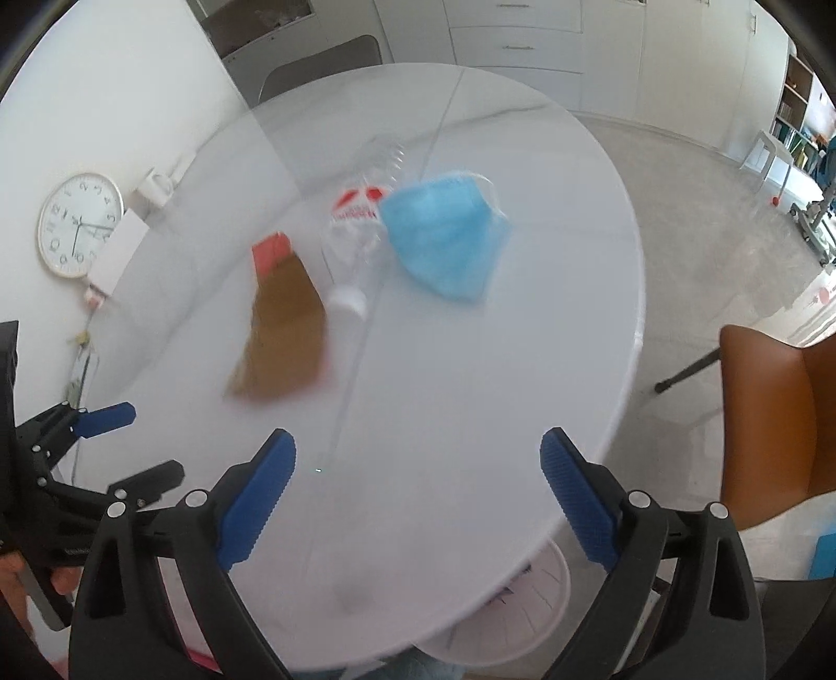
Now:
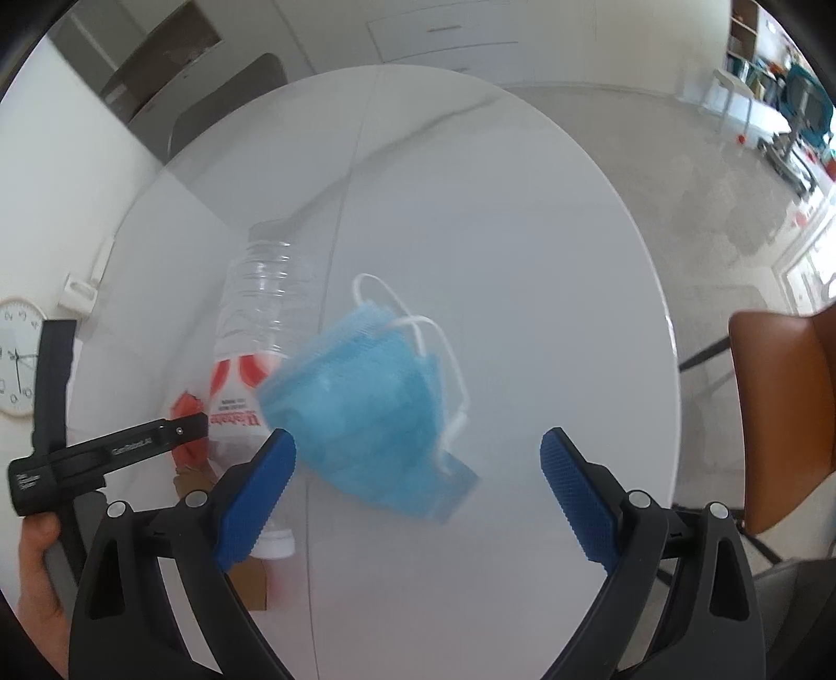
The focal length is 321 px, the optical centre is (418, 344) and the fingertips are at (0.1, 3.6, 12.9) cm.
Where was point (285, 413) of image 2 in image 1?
[398, 210]
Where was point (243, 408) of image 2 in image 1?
[365, 209]
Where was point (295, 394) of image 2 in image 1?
[407, 200]
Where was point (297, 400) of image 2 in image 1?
[407, 203]
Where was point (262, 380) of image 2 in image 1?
[380, 198]
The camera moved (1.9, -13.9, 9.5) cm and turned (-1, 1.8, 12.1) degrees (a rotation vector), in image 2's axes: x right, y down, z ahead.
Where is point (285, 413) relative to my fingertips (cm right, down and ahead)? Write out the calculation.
Match in image 1: (398, 210)
Lens distortion: too large to triangulate
Depth by eye ≈ 14.0 cm
Right of the camera ≈ -6.3 cm
Down from the camera ≈ 3.3 cm
From the fingertips = (right, down, depth) - fingertips = (-6.3, 3.3, 14.0) - (0.1, 3.6, 12.9) = (-6.4, -0.3, 1.1) cm
Is that point where the fingertips would close? no
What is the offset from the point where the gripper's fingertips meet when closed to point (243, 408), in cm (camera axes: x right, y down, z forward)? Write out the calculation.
Match in image 1: (365, 209)
Lens distortion: too large to triangulate
Depth by eye ≈ 15.2 cm
Right of the camera ≈ -9.4 cm
Down from the camera ≈ 3.4 cm
From the fingertips = (right, down, depth) - fingertips = (-9.4, 3.4, 15.2) - (0.1, 3.6, 12.9) = (-9.5, -0.2, 2.3) cm
Is that point where the fingertips would close? no
